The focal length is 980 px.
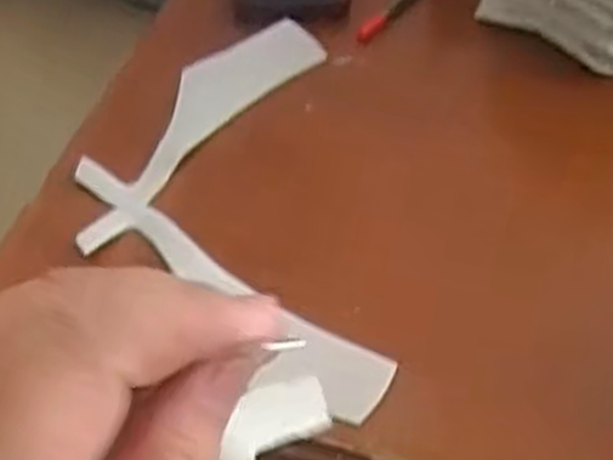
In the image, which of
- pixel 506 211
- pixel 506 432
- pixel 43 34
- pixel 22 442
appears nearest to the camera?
pixel 22 442

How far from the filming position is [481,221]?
1.927 ft

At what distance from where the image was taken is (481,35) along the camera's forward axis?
0.650 m

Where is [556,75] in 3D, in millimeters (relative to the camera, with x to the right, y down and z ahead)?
(157, -97, 638)

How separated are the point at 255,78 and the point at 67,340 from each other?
1.485 ft

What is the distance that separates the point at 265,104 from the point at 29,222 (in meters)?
0.159

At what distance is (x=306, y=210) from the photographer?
561mm

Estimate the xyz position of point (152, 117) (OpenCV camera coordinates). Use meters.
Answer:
(-0.094, -0.069, 0.594)

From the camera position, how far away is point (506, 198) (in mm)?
600

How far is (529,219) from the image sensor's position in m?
0.598

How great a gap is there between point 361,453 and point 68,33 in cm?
102.0

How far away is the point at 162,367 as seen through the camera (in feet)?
0.584

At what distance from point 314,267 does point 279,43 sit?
0.539ft

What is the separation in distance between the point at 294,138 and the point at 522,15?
0.542 ft

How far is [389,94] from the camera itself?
0.616m

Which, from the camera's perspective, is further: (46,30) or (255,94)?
(46,30)

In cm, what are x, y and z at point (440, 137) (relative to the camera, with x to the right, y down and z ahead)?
(8.1, -5.6, 60.8)

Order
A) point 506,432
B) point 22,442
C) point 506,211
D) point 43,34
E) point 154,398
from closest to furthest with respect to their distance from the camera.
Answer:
1. point 22,442
2. point 154,398
3. point 506,432
4. point 506,211
5. point 43,34

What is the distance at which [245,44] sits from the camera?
2.063ft

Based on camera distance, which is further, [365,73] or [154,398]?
[365,73]

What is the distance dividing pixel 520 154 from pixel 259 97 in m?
0.164

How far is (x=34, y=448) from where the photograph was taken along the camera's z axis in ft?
0.532

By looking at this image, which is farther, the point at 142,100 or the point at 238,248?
the point at 142,100
